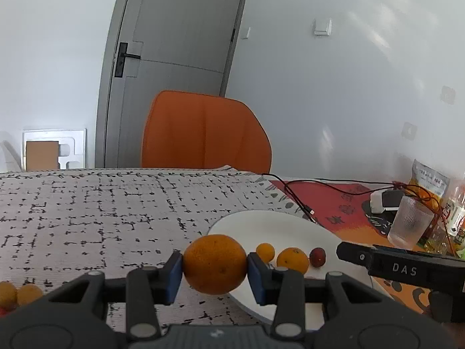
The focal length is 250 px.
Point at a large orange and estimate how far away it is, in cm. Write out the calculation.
Location: (214, 259)
Edge pixels: (182, 264), (246, 264)
Span in pixels = 246 - 182 = 64 px
Real span: about 3.5 cm
Depth = focal length * real span / span in pixels = 250 * 3.5 / 64 = 13.7 cm
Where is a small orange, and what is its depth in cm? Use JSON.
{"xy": [291, 258], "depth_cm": 27.3}
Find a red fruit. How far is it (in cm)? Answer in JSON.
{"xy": [317, 256], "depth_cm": 30.0}
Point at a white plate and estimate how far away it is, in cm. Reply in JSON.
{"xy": [254, 226], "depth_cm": 33.3}
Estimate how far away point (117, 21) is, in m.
1.164
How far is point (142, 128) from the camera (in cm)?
159.8
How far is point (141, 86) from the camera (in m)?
1.458
